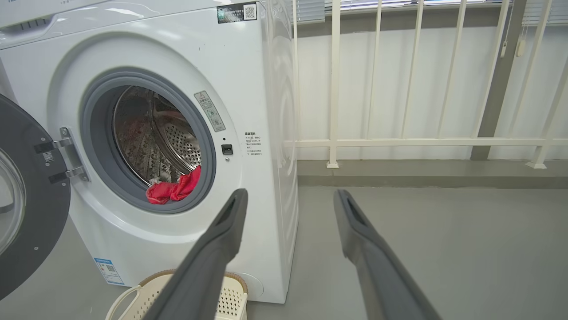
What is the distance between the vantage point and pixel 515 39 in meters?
1.00

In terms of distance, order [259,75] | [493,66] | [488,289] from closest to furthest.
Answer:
[259,75] < [488,289] < [493,66]

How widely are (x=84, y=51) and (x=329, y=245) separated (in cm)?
87.0

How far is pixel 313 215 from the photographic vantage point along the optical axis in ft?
3.37

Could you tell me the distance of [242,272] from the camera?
567 millimetres

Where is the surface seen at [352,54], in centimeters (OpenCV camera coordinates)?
(38.8, -68.5, 120.9)

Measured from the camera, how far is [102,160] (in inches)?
20.82

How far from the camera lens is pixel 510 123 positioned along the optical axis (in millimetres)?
1182

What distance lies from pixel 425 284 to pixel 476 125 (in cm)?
108.1

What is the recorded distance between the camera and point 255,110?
1.290ft

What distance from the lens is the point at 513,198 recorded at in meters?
1.02

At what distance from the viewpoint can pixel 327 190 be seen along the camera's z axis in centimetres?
124.0

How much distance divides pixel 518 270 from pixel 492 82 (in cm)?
99.5

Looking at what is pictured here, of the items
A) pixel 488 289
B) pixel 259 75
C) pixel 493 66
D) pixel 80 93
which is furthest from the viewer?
pixel 493 66

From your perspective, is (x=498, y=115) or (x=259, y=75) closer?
(x=259, y=75)

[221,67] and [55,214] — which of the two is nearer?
[221,67]

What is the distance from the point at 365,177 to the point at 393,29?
801 mm

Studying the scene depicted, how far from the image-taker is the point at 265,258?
0.54 m

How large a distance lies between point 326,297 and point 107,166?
2.266 ft

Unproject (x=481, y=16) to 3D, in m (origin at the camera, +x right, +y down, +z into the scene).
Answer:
(1.010, -0.813, 1.034)

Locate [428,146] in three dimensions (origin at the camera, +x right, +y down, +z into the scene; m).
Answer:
(0.919, -0.188, 1.352)

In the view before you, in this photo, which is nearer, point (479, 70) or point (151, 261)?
point (151, 261)

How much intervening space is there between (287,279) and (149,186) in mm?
479
